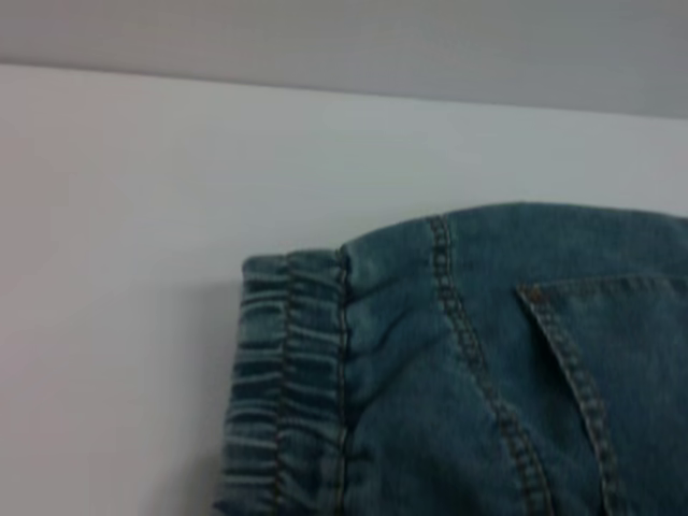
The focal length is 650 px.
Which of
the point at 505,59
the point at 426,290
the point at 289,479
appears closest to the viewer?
the point at 289,479

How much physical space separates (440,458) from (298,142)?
19.1 cm

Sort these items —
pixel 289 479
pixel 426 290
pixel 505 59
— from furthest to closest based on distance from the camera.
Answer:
1. pixel 505 59
2. pixel 426 290
3. pixel 289 479

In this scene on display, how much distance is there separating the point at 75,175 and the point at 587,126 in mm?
304

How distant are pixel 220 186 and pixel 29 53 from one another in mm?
128

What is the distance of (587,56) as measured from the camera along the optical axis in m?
0.377

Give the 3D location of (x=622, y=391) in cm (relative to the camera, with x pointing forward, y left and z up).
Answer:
(27.4, -11.9, -5.4)

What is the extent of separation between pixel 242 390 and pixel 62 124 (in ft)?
0.592

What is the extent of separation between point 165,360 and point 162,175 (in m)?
0.107

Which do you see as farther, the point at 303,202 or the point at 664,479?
the point at 303,202

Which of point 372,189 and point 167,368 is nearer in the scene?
point 167,368

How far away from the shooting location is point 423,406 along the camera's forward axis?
0.249 m

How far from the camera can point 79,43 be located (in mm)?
342

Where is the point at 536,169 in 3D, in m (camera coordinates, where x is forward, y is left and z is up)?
(0.377, -0.114, 0.053)

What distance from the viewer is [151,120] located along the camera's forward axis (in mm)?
347

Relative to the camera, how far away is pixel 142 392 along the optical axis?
0.245 m

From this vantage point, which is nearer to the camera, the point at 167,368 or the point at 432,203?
the point at 167,368

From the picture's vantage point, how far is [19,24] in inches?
13.06

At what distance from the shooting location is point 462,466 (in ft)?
0.766

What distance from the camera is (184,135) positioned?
0.344m

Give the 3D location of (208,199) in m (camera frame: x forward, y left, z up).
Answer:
(0.317, 0.062, 0.030)

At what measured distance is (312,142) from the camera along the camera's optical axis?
0.358 m

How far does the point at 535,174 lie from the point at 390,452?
0.203m
